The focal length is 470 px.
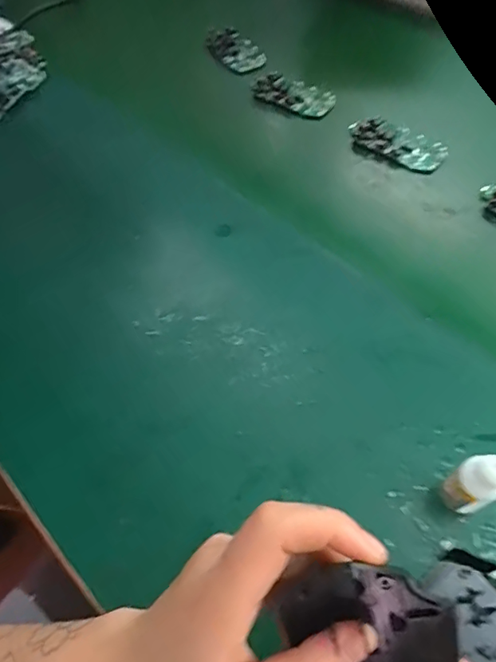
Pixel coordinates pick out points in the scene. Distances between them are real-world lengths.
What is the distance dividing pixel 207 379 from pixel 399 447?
14.3cm

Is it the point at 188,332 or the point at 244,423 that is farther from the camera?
the point at 188,332

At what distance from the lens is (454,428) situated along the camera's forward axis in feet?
1.052

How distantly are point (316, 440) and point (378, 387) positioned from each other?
0.195ft

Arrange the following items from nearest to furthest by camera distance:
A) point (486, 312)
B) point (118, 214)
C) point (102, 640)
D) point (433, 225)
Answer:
point (102, 640) → point (486, 312) → point (433, 225) → point (118, 214)

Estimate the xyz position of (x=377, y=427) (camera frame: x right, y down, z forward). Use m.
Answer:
(0.090, 0.067, 0.329)

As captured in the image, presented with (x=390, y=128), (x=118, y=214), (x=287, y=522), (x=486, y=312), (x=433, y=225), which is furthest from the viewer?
(x=118, y=214)

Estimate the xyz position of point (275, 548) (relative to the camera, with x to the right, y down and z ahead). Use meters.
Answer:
(0.010, 0.077, 0.169)

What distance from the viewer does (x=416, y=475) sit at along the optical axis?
0.311 m

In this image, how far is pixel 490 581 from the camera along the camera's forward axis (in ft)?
0.884

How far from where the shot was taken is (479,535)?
0.285m

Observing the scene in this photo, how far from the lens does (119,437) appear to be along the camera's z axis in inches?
13.39

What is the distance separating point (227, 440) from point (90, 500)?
10.0cm

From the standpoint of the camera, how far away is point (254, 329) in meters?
0.370

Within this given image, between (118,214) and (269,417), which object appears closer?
(269,417)

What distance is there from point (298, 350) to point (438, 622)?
205mm

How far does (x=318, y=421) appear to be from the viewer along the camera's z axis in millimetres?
336

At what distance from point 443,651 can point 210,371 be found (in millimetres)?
223

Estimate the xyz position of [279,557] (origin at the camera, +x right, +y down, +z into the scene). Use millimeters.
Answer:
(11, 82, 171)

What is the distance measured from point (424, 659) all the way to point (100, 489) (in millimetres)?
220

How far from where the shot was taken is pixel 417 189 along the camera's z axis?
450 mm

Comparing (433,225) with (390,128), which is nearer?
(433,225)

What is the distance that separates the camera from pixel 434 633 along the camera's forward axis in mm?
183
